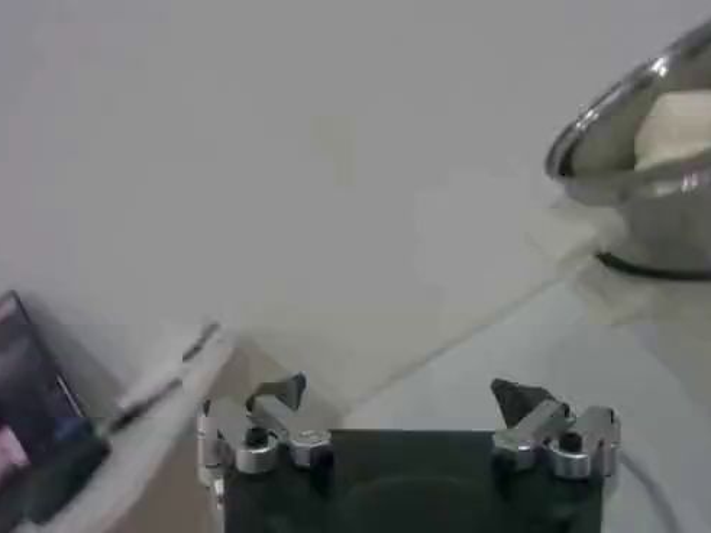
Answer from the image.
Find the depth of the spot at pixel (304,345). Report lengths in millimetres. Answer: 723 millimetres.
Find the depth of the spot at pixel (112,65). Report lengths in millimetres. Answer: 645 millimetres.
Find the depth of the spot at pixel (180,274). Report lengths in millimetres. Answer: 714 millimetres.
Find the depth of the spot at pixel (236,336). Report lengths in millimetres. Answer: 729 millimetres.
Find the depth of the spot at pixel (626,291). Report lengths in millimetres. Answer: 309 millimetres.
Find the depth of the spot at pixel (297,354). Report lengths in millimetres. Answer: 728 millimetres.
